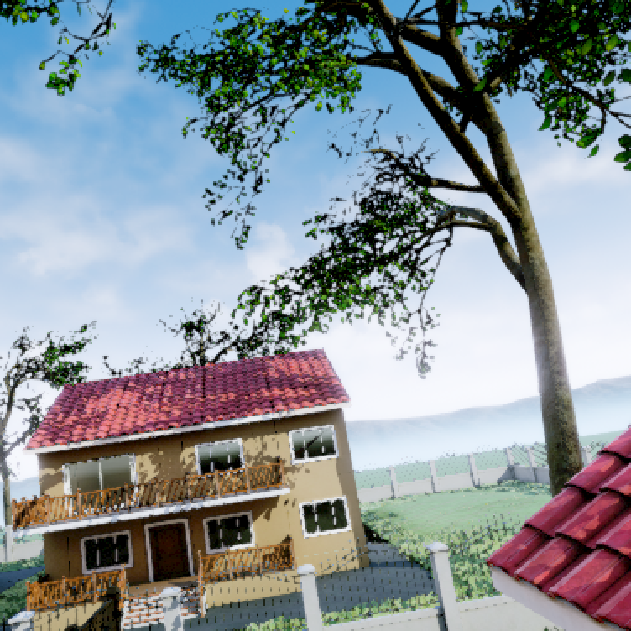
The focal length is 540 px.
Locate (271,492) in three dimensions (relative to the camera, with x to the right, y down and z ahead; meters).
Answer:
(-1.68, 6.49, 19.21)

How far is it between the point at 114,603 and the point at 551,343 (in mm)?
15876

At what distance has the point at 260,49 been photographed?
1451 cm

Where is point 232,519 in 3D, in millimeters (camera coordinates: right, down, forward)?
(-3504, 8481, 21635)

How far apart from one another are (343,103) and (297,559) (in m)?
17.1

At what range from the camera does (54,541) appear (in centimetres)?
2061

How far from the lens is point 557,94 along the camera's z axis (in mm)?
23611

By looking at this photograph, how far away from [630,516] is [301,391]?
19.9 meters

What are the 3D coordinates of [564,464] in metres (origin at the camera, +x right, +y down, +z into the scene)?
(8.36, 5.09, 18.71)

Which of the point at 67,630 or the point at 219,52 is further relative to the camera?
the point at 219,52

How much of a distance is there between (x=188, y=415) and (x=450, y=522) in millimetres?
14790

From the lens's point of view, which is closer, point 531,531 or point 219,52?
point 531,531

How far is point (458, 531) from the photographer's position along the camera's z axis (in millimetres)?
25538

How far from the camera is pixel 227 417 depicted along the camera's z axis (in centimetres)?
2215

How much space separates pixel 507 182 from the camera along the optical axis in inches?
819

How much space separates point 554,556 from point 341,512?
18986 millimetres

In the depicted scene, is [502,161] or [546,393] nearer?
[546,393]

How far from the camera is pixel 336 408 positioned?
22590mm

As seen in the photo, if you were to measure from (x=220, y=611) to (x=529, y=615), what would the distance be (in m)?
10.6

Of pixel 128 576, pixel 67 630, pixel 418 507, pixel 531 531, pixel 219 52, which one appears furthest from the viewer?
pixel 418 507

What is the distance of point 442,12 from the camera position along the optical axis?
67.9 ft

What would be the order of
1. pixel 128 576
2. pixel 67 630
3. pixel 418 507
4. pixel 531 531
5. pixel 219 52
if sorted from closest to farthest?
pixel 531 531 → pixel 67 630 → pixel 219 52 → pixel 128 576 → pixel 418 507

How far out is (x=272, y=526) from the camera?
21737mm
